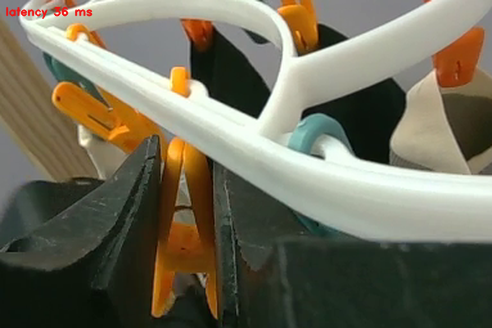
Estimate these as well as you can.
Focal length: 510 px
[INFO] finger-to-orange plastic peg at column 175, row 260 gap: 31 millimetres
